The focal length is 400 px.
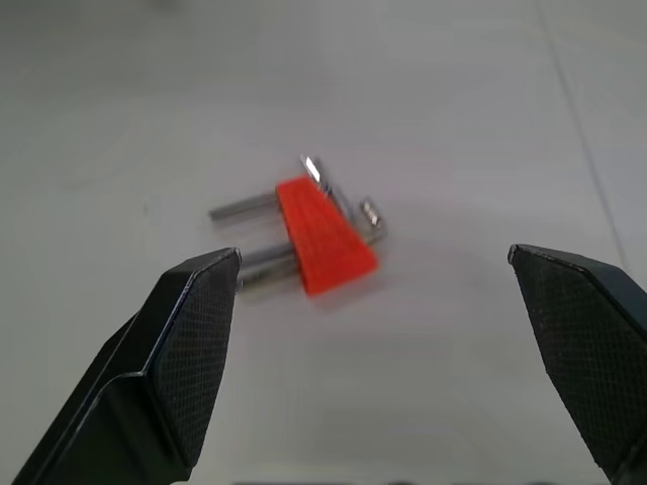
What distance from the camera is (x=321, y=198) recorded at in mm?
171

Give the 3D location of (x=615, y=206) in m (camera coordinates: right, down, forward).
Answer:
(0.160, -0.019, 0.215)

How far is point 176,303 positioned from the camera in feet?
0.223

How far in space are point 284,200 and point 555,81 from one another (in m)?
0.216

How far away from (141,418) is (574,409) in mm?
78

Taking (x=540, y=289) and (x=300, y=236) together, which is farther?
(x=300, y=236)

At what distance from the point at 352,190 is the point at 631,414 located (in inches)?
5.40

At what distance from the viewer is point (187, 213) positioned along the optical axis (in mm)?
163

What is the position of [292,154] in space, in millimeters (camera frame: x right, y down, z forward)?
(-13, -41, 188)

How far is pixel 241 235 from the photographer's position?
163 millimetres

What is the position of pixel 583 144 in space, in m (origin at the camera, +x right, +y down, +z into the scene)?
(0.157, -0.057, 0.236)

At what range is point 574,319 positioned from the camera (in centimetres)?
7.6

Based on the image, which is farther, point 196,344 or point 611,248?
point 611,248

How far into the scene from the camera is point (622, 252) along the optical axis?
0.197m

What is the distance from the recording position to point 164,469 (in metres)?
0.064

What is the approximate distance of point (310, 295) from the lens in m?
0.155

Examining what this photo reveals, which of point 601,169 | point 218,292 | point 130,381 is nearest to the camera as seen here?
point 130,381

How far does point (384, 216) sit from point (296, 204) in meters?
0.042

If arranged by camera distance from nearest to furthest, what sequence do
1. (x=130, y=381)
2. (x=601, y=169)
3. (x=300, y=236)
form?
1. (x=130, y=381)
2. (x=300, y=236)
3. (x=601, y=169)

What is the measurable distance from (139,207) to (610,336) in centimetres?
15.6

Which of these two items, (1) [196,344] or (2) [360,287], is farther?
(2) [360,287]

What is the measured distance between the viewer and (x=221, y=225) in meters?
0.164

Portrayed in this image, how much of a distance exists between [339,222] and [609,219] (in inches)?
5.90
